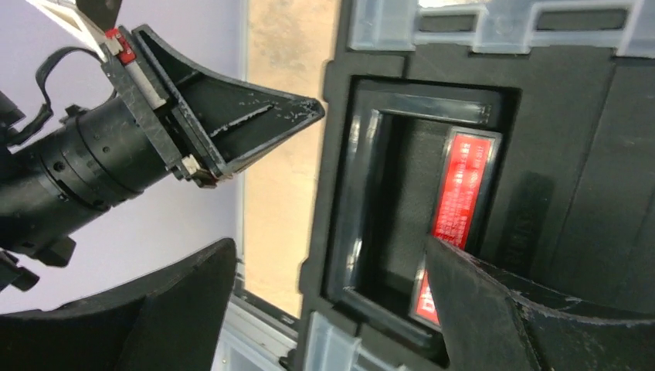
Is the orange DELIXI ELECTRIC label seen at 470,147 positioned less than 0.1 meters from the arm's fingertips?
yes
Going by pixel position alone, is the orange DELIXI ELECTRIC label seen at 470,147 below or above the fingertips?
above
